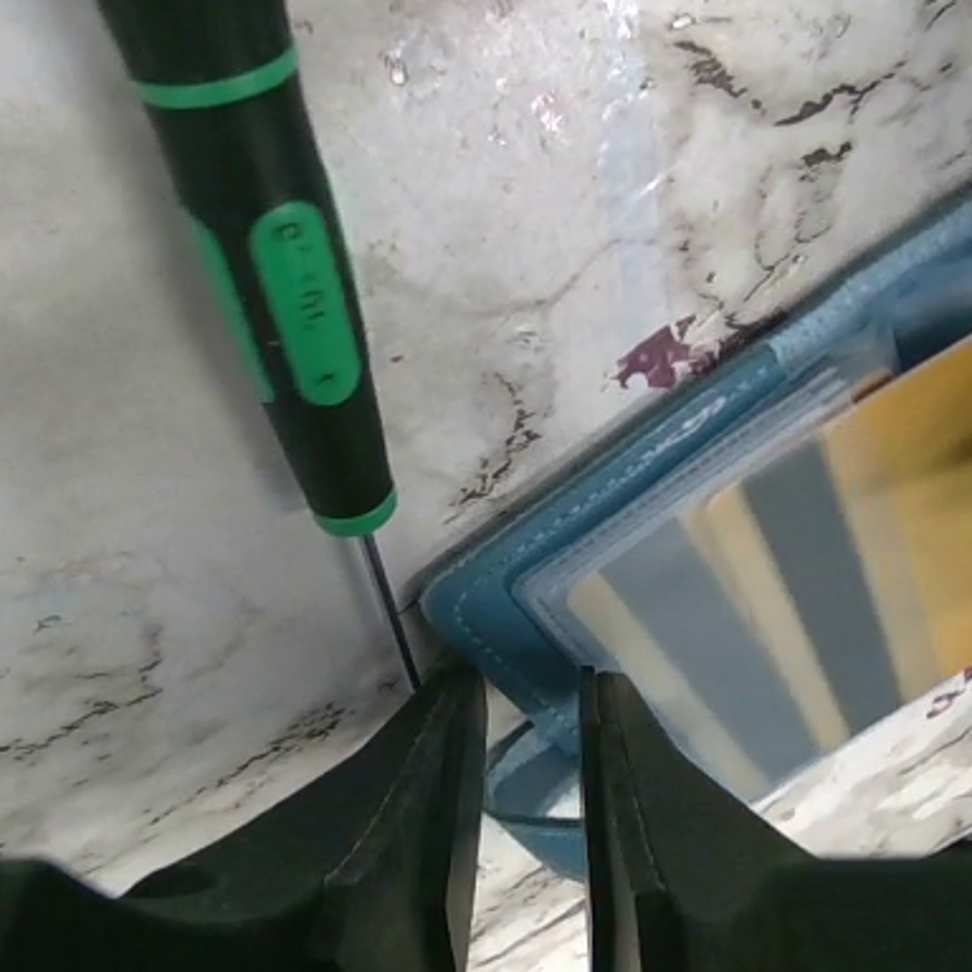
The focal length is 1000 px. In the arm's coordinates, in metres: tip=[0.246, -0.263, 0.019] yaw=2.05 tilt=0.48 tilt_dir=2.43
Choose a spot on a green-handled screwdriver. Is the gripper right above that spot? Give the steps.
Green-handled screwdriver: pixel (198, 24)
Where the gripper would land: (525, 684)
Error right in the picture ~ -0.028 m
Error up in the picture ~ 0.094 m
Picture right, in the arm's axes = (cos(yaw), sin(yaw)) = (cos(2.05), sin(2.05)) = (-0.461, 0.887)
Picture up, in the arm's axes = (-sin(yaw), cos(yaw)) = (-0.887, -0.461)
Move = error right * picture right + error up * picture up = -0.028 * (-0.461, 0.887) + 0.094 * (-0.887, -0.461) = (-0.070, -0.068) m
New position = tip + move = (0.246, -0.263) + (-0.070, -0.068) = (0.176, -0.331) m
Distance to move = sqrt((-0.070)**2 + (-0.068)**2) = 0.098 m
Lined up (within 0.02 m)? 0.098 >= 0.02, so no
